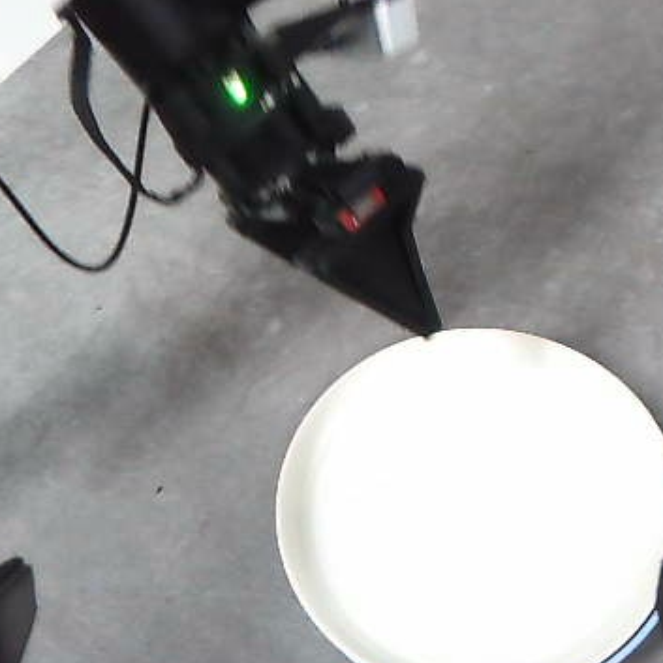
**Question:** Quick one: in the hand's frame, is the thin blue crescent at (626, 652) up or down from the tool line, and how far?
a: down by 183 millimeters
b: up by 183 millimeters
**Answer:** a

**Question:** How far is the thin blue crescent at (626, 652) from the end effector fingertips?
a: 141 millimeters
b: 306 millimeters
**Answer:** b

